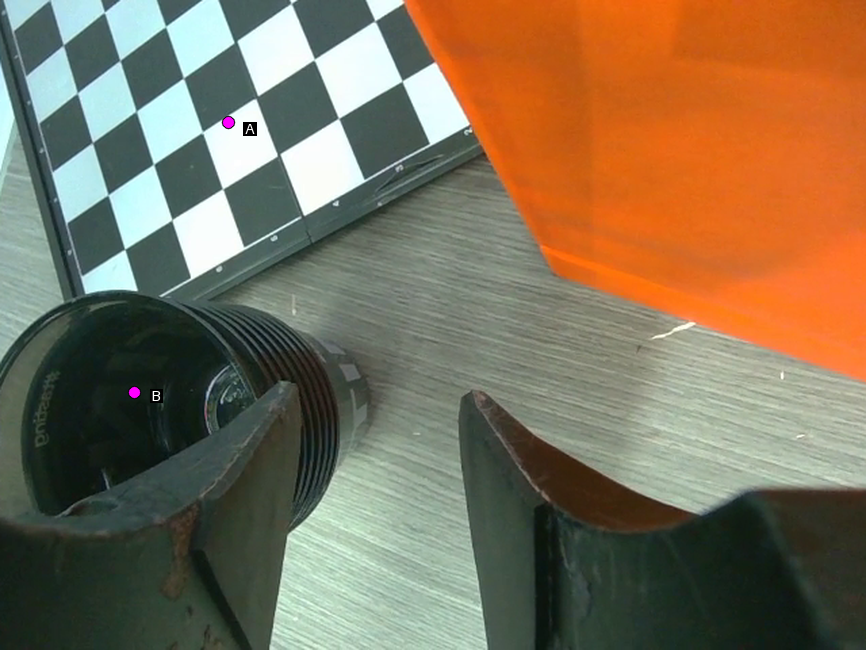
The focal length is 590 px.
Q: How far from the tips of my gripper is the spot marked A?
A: 22.0 centimeters
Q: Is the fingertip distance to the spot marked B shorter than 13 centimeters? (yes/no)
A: yes
